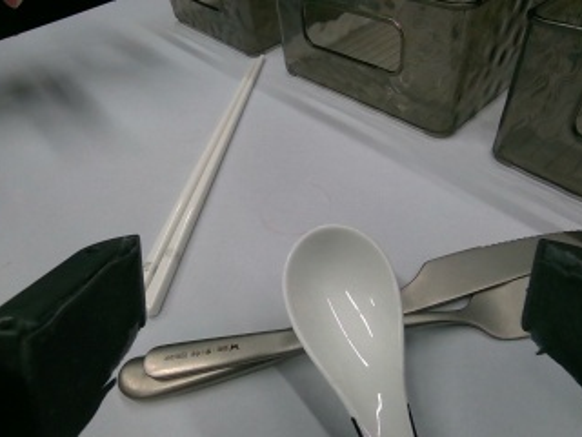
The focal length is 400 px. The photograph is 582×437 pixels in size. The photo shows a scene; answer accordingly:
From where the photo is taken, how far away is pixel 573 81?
0.541ft

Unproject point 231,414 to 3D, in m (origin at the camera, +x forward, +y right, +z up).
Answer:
(0.148, -0.022, -0.074)

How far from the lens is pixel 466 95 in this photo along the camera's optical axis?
0.733 feet

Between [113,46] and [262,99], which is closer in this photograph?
[262,99]

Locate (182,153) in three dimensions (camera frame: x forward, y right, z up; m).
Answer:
(0.267, -0.073, 0.044)

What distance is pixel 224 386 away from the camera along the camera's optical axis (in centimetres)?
15.6

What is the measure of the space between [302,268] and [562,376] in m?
0.101

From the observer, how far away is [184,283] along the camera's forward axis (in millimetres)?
193

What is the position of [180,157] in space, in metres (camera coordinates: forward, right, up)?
(0.265, -0.073, 0.041)

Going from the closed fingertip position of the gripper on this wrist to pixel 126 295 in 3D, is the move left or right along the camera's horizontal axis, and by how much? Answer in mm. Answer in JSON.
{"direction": "left", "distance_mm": 41}

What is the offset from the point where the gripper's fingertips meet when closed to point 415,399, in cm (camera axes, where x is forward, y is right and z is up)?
(3.0, 3.6, -5.9)

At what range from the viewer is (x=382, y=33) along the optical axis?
0.335 meters

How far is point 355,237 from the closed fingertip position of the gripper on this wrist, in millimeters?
46

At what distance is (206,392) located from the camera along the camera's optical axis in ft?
0.510

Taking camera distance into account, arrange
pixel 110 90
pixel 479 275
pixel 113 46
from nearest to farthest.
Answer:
pixel 479 275, pixel 110 90, pixel 113 46

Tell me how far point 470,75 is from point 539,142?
52mm

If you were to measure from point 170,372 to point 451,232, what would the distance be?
141mm

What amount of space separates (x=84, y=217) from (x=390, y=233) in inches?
7.03

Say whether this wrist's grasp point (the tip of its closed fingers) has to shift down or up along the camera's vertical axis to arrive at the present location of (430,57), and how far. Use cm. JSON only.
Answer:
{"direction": "up", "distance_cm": 9.3}

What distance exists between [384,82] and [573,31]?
0.345 feet

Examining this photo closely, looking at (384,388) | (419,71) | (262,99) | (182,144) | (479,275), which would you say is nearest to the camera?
(384,388)

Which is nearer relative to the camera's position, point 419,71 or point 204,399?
point 204,399

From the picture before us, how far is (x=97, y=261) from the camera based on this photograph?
0.239 feet

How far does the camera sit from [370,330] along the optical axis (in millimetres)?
149

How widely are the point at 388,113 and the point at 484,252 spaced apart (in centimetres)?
12.0

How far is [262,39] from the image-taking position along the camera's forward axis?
0.340 m
